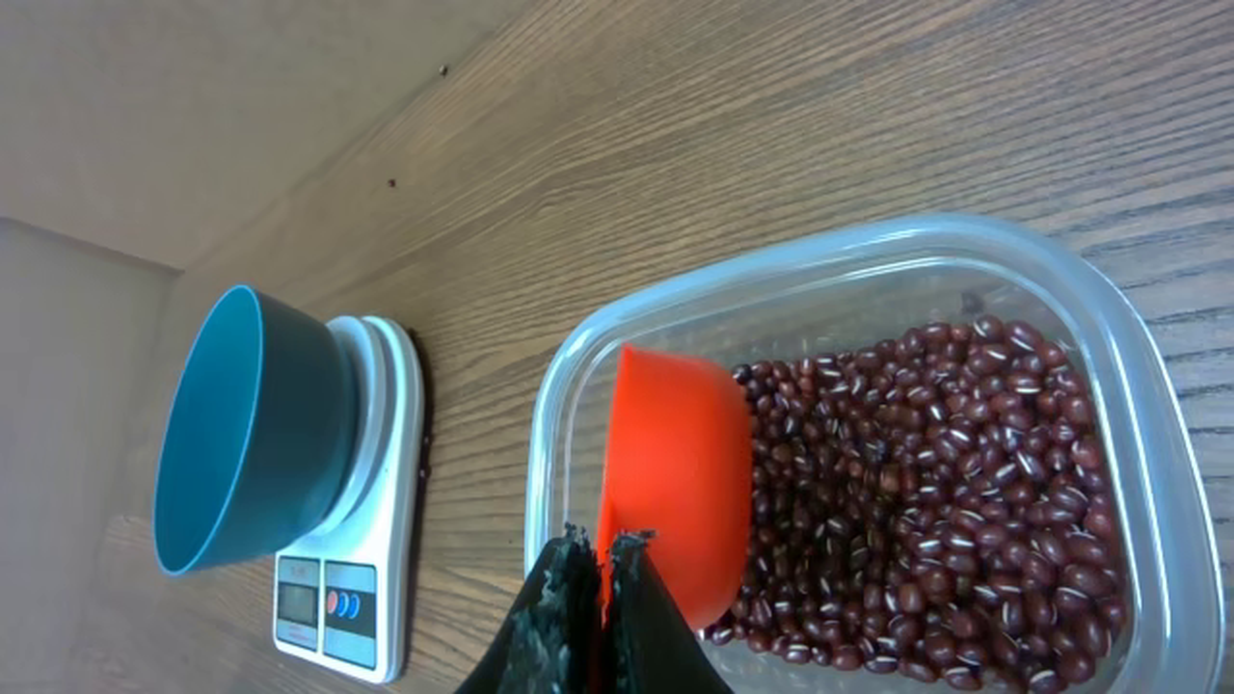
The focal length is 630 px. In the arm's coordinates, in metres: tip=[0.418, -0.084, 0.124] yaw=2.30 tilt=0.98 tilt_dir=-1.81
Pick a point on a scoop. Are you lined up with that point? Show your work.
Scoop: at (679, 471)
Spot straight below the gripper: (862, 567)
Gap right in the picture: about -0.005 m
Gap up in the picture: about 0.019 m
Picture right, in the arm's axes = (cos(yaw), sin(yaw)) = (cos(2.30), sin(2.30)) = (-0.666, 0.746)
Picture up, in the arm's axes = (-sin(yaw), cos(yaw)) = (-0.746, -0.666)
Move = gap right * picture right + gap up * picture up = -0.005 * (-0.666, 0.746) + 0.019 * (-0.746, -0.666) = (-0.011, -0.016) m
New position = tip + move = (0.418, -0.084) + (-0.011, -0.016) = (0.407, -0.100) m
Length of the move = sqrt((-0.011)^2 + (-0.016)^2) = 0.019 m
Lined up (within 0.02 m)? 0.019 < 0.02, so yes
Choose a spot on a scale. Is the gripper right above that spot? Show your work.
Scale: at (340, 569)
Spot straight below the gripper: (862, 567)
Gap right in the picture: about -0.320 m
Gap up in the picture: about -0.008 m
Picture right, in the arm's axes = (cos(yaw), sin(yaw)) = (cos(2.30), sin(2.30)) = (-0.666, 0.746)
Picture up, in the arm's axes = (-sin(yaw), cos(yaw)) = (-0.746, -0.666)
Move = gap right * picture right + gap up * picture up = -0.320 * (-0.666, 0.746) + (-0.008) * (-0.746, -0.666) = (0.219, -0.233) m
New position = tip + move = (0.418, -0.084) + (0.219, -0.233) = (0.637, -0.317) m
Length of the move = sqrt(0.219^2 + (-0.233)^2) = 0.320 m
Lined up (within 0.02 m)? 0.320 >= 0.02, so no
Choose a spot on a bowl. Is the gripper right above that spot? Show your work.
Bowl: at (255, 459)
Spot straight below the gripper: (862, 567)
Gap right in the picture: about -0.268 m
Gap up in the picture: about 0.045 m
Picture right, in the arm's axes = (cos(yaw), sin(yaw)) = (cos(2.30), sin(2.30)) = (-0.666, 0.746)
Picture up, in the arm's axes = (-sin(yaw), cos(yaw)) = (-0.746, -0.666)
Move = gap right * picture right + gap up * picture up = -0.268 * (-0.666, 0.746) + 0.045 * (-0.746, -0.666) = (0.145, -0.230) m
New position = tip + move = (0.418, -0.084) + (0.145, -0.230) = (0.563, -0.314) m
Length of the move = sqrt(0.145^2 + (-0.230)^2) = 0.272 m
Lined up (within 0.02 m)? 0.272 >= 0.02, so no
